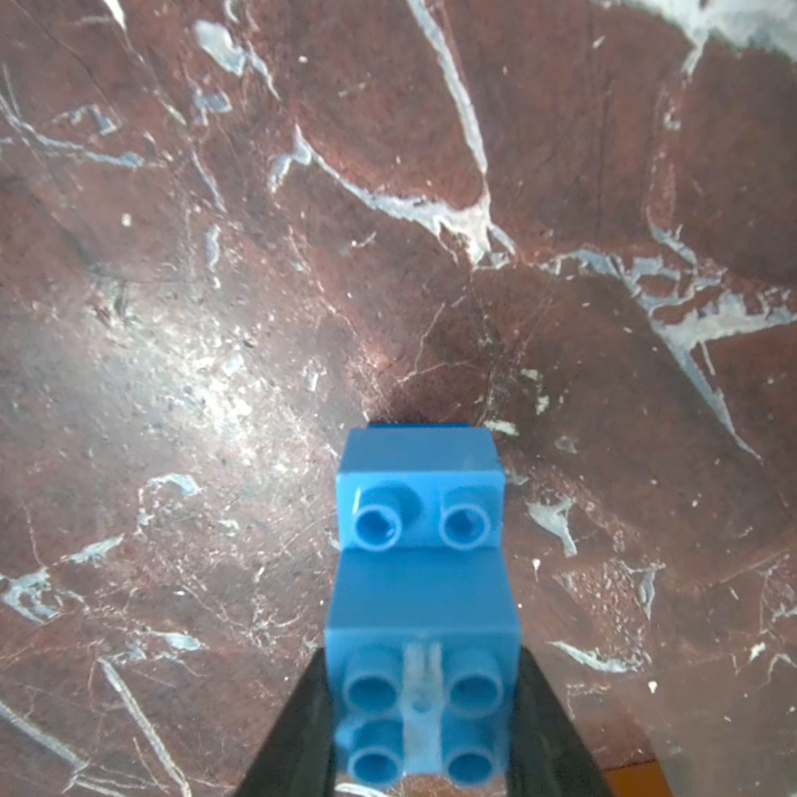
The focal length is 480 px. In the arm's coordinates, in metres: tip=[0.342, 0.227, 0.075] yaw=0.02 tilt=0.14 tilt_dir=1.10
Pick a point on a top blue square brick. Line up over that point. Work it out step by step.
Top blue square brick: pixel (424, 606)
Spot straight below the gripper: (422, 670)
Offset right in the image: about -0.001 m
Offset up in the image: about 0.023 m
Image right, in the arm's axes = (cos(yaw), sin(yaw)) = (cos(0.02), sin(0.02)) = (1.000, 0.020)
Image up, in the arm's axes = (-sin(yaw), cos(yaw)) = (-0.020, 1.000)
Move = offset right * image right + offset up * image up = -0.001 * (1.000, 0.020) + 0.023 * (-0.020, 1.000) = (-0.001, 0.023) m
Goal = tip + move = (0.342, 0.227) + (-0.001, 0.023) = (0.341, 0.250) m
Length of the move = sqrt((-0.001)^2 + 0.023^2) = 0.023 m
Lined up before the move (within 0.02 m)? 0.023 >= 0.02, so no
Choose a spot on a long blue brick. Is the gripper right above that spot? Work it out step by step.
Long blue brick: pixel (421, 489)
Spot straight below the gripper: (422, 670)
Offset right in the image: about 0.000 m
Offset up in the image: about 0.035 m
Image right, in the arm's axes = (cos(yaw), sin(yaw)) = (cos(0.02), sin(0.02)) = (1.000, 0.020)
Image up, in the arm's axes = (-sin(yaw), cos(yaw)) = (-0.020, 1.000)
Move = offset right * image right + offset up * image up = 0.000 * (1.000, 0.020) + 0.035 * (-0.020, 1.000) = (-0.001, 0.035) m
Goal = tip + move = (0.342, 0.227) + (-0.001, 0.035) = (0.341, 0.262) m
Length of the move = sqrt((-0.001)^2 + 0.035^2) = 0.035 m
Lined up (within 0.02 m)? 0.035 >= 0.02, so no
